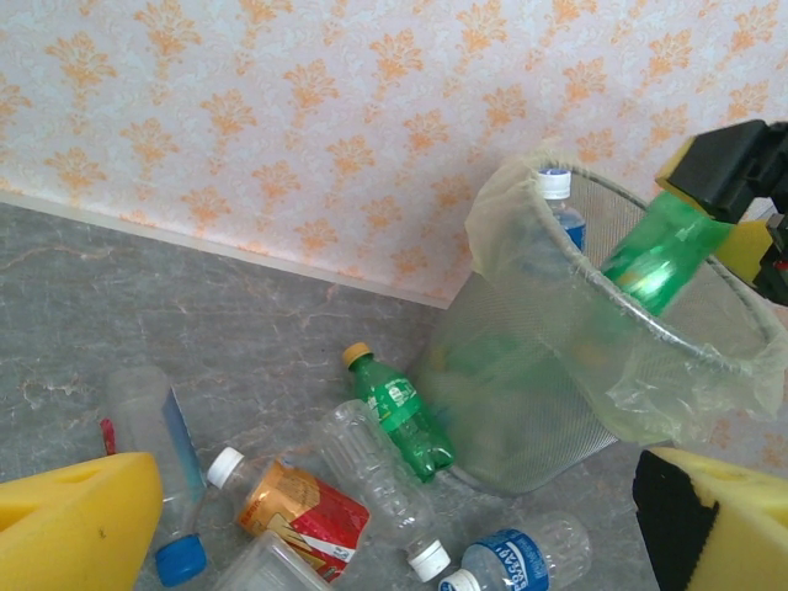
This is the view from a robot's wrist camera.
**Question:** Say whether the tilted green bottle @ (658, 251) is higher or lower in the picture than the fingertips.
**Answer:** higher

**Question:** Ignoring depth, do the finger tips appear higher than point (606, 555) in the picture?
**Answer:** yes

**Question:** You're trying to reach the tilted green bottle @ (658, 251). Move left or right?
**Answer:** right

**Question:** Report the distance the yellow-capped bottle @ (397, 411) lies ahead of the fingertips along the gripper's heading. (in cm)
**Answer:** 31.4 cm

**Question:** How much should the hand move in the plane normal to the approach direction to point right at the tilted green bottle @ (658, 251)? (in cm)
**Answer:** right by 19.2 cm; down by 5.2 cm

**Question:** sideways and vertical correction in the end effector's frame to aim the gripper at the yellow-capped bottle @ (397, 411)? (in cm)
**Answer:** right by 0.3 cm; down by 24.0 cm

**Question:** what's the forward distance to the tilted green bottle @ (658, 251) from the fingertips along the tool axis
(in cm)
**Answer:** 26.4 cm

